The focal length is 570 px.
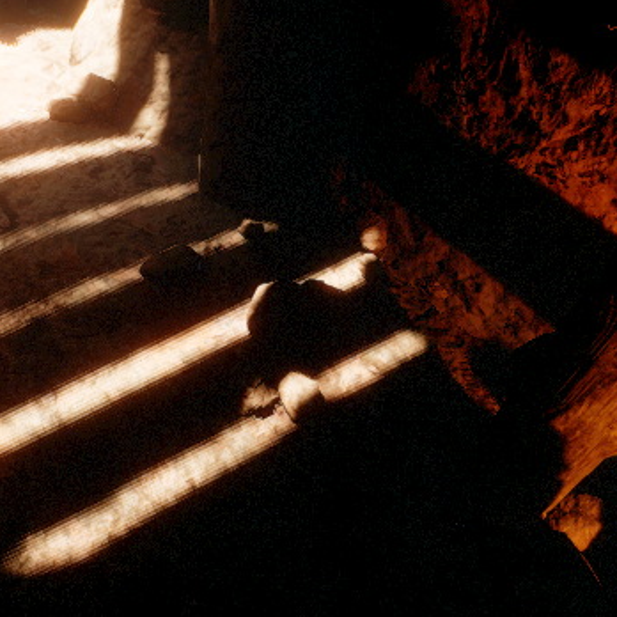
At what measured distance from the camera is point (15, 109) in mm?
3037

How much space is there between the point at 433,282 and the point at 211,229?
111 cm

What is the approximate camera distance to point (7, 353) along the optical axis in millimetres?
2098

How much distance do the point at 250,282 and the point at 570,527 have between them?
1.61 meters

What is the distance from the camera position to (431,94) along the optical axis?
2376 mm

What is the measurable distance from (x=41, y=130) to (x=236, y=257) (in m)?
1.26

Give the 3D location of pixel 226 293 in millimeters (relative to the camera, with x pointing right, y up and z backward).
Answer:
(-356, 66, -2510)

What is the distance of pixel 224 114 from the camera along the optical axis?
8.58ft

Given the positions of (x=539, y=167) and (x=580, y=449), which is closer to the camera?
(x=580, y=449)

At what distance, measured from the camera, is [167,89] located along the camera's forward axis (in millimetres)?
3076

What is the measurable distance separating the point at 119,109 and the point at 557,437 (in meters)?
2.73

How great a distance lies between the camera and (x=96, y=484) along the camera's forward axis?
1.85 meters

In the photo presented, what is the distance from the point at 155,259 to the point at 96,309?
0.31 meters

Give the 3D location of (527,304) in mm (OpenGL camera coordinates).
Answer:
(988, 20, -2503)

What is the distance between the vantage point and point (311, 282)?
2.44 meters

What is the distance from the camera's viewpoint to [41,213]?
259 cm

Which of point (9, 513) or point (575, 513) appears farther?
point (575, 513)

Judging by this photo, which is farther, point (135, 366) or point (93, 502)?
point (135, 366)

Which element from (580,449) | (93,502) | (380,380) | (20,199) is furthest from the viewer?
(20,199)

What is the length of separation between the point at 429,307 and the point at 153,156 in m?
1.64

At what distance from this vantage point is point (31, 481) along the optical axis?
5.92 feet

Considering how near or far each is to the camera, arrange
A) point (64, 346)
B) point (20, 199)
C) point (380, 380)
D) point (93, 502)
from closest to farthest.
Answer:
1. point (93, 502)
2. point (64, 346)
3. point (380, 380)
4. point (20, 199)

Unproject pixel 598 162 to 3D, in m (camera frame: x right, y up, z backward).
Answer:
(1.07, 0.54, -2.03)
